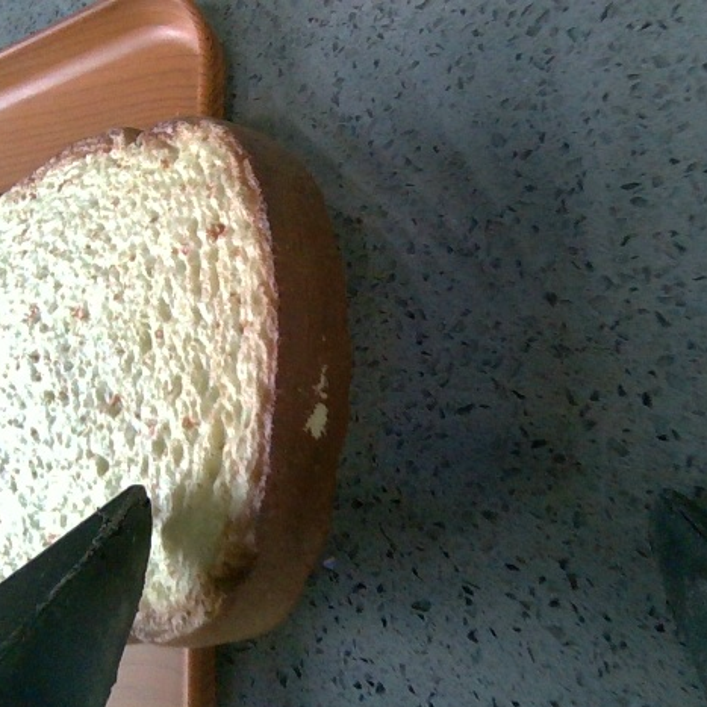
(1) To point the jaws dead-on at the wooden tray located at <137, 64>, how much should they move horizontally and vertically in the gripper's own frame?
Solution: Left by 0.072 m, up by 0.059 m.
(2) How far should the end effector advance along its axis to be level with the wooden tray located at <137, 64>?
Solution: 0.124 m.
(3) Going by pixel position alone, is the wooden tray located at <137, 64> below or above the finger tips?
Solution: Above.
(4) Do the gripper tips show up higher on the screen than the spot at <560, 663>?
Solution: Yes.
